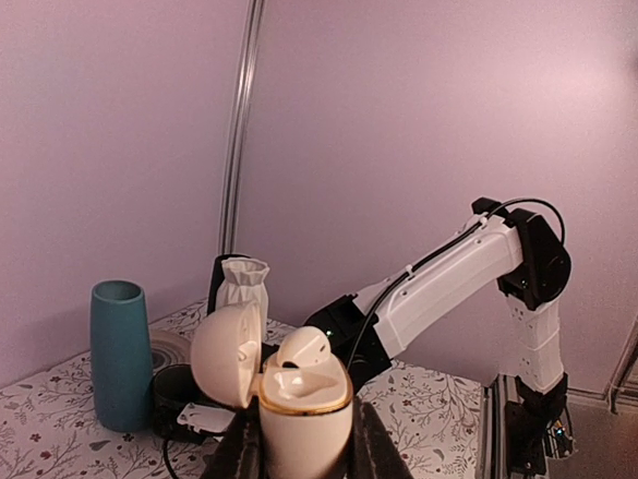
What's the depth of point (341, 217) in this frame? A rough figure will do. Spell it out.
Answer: Thirty-three inches.
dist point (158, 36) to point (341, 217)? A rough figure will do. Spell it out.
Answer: Twenty-two inches.
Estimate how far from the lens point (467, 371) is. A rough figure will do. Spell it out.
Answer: Thirty-one inches.
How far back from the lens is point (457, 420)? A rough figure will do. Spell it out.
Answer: Twenty-three inches.
